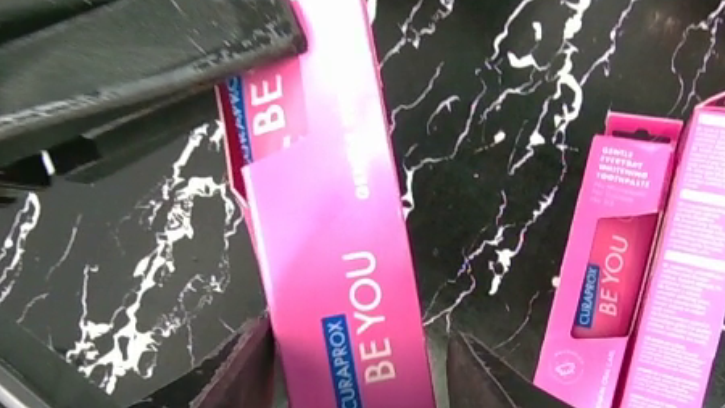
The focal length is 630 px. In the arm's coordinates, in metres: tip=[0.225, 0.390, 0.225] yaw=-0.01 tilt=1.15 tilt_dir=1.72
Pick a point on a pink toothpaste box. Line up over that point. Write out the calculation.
Pink toothpaste box: pixel (310, 158)
Spot straight below the gripper: (353, 348)
Gap right in the picture ≈ -0.001 m
Gap up in the picture ≈ 0.039 m
Picture right, in the arm's axes = (cos(yaw), sin(yaw)) = (cos(-0.01), sin(-0.01)) = (1.000, -0.010)
Picture up, in the arm's axes = (-sin(yaw), cos(yaw)) = (0.010, 1.000)
Move = gap right × picture right + gap up × picture up = -0.001 × (1.000, -0.010) + 0.039 × (0.010, 1.000) = (-0.001, 0.039) m
Goal = tip + move = (0.225, 0.390) + (-0.001, 0.039) = (0.224, 0.429) m
Distance to move = √((-0.001)² + 0.039²) = 0.039 m
Already lined up (within 0.02 m)? 0.039 ≥ 0.02, so no
